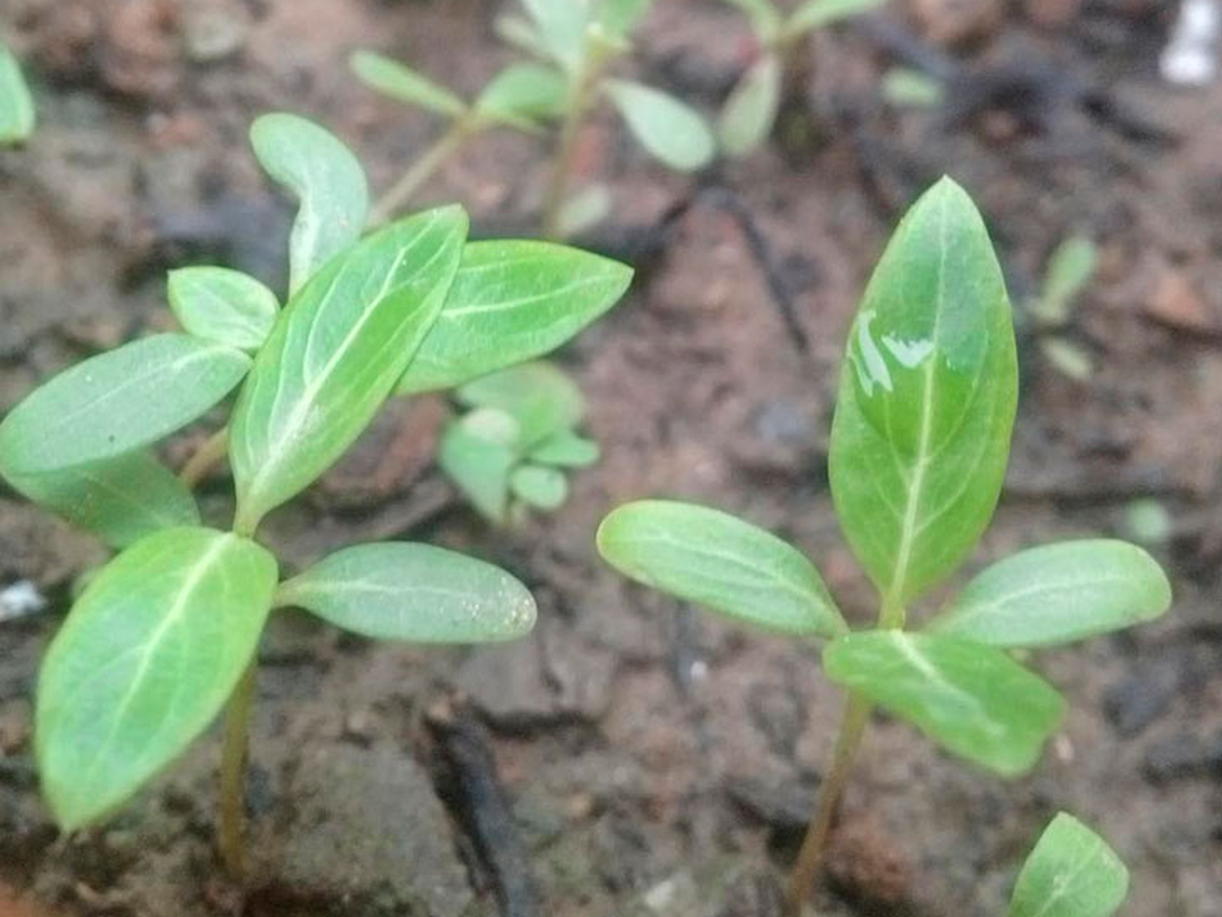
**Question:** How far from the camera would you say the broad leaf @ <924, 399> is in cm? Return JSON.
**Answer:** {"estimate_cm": 11.7}

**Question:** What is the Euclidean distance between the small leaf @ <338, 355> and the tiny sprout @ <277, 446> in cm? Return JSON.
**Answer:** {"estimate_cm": 0.6}

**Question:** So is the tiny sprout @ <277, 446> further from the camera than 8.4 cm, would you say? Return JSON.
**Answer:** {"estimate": true}

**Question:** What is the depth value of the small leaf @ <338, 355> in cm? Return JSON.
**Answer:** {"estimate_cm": 11.6}

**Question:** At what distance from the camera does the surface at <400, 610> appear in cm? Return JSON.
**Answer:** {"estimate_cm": 11.4}

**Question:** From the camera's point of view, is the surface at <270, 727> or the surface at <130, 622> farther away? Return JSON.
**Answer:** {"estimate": "surface at <270, 727>"}

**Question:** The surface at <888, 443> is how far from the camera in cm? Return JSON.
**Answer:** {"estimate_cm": 11.8}

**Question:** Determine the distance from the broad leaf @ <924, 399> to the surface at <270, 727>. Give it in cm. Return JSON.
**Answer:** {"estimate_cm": 4.4}

